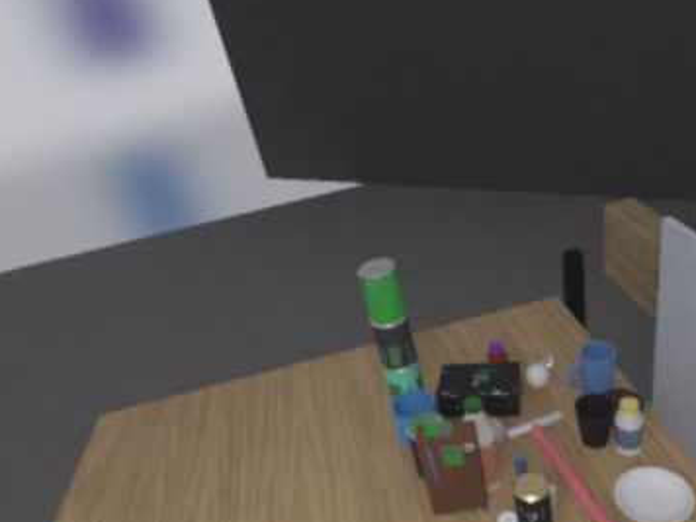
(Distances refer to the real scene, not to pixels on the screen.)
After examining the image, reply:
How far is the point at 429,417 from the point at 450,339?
41.4 cm

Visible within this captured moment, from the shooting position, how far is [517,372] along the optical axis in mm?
1124

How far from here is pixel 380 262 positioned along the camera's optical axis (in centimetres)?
110.0

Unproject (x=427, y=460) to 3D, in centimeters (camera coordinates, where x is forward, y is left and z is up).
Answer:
(87.9, -12.4, -31.5)

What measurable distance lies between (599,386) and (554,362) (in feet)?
0.40

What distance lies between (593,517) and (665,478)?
0.14m

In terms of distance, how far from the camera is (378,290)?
3.507ft

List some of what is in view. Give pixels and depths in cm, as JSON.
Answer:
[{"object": "mug", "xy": [595, 372], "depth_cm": 105.8}, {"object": "box", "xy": [483, 384], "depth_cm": 111.8}, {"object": "hammer", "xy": [571, 478], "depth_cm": 90.0}, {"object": "bowl", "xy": [653, 497], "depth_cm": 84.7}]

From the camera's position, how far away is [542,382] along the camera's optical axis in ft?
3.70

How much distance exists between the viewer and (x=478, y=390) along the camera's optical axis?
110.7 centimetres

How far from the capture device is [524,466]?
94.8cm

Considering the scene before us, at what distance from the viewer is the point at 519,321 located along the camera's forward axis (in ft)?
4.55

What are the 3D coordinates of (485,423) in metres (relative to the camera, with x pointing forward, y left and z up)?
(0.901, -0.223, -0.264)

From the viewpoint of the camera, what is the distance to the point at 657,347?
1544 millimetres
